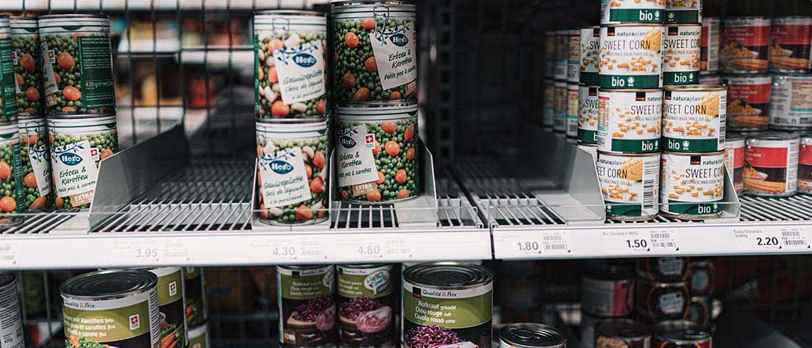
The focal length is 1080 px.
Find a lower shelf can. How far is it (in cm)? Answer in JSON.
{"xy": [293, 171], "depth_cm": 108.4}
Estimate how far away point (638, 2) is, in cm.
110.2
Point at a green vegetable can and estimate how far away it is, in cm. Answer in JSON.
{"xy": [290, 64], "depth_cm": 106.2}
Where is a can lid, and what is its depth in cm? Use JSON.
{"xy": [109, 283], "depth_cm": 120.9}
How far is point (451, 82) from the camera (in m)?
1.53
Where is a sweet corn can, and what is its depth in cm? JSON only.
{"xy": [691, 185], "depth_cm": 113.7}
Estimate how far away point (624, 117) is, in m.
1.12
